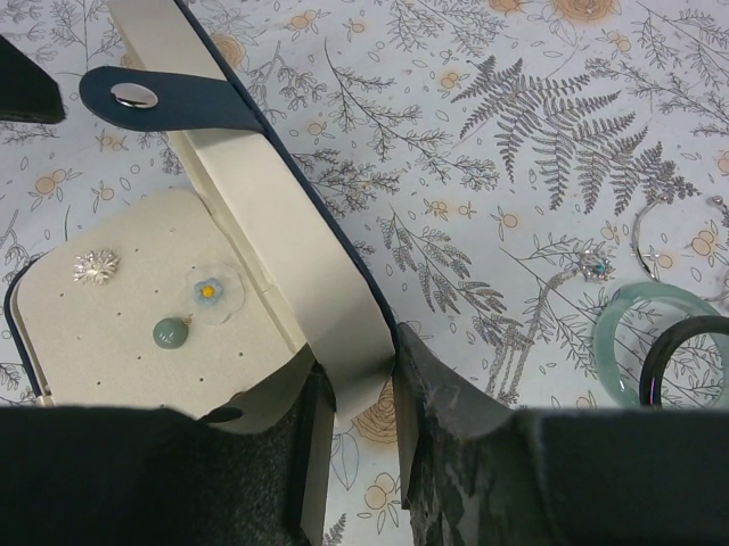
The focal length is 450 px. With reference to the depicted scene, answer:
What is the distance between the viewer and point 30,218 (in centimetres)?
26.9

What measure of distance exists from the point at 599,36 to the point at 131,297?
33.7 cm

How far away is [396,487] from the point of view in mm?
213

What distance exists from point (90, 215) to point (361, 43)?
0.209 m

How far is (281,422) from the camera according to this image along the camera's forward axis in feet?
0.229

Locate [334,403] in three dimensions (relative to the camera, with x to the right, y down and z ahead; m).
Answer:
(-0.009, 0.033, 0.118)

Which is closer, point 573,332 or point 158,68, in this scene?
point 158,68

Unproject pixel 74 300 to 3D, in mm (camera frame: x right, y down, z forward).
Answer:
(-144, 11, 216)

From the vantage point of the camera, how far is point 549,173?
0.269 meters

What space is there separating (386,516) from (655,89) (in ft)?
1.004

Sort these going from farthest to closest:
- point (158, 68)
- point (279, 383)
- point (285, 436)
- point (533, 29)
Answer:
1. point (533, 29)
2. point (158, 68)
3. point (279, 383)
4. point (285, 436)

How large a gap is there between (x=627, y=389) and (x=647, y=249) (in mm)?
83

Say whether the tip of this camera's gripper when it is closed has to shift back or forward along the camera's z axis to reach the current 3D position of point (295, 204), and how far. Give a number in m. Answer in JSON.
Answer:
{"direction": "back", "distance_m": 0.037}

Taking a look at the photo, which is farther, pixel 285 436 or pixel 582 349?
pixel 582 349

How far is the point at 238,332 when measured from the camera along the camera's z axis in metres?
0.206

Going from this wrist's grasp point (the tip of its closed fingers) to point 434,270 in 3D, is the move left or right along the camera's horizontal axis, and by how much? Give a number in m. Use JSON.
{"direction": "right", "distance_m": 0.038}

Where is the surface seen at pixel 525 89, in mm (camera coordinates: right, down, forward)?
(103, -124, 290)

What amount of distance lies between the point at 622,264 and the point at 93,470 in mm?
271

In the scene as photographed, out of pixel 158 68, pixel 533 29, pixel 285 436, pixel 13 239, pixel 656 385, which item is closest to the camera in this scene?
pixel 285 436

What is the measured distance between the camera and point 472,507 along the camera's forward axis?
5.5 cm

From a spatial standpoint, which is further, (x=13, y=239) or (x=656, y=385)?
(x=13, y=239)

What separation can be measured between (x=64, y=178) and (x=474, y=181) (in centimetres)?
25.6

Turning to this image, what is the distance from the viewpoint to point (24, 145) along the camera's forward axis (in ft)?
0.943

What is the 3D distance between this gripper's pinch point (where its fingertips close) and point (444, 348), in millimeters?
98

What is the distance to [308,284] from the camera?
0.345ft

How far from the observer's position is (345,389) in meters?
0.115

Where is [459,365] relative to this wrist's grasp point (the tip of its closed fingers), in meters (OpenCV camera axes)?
(0.048, 0.027, 0.083)
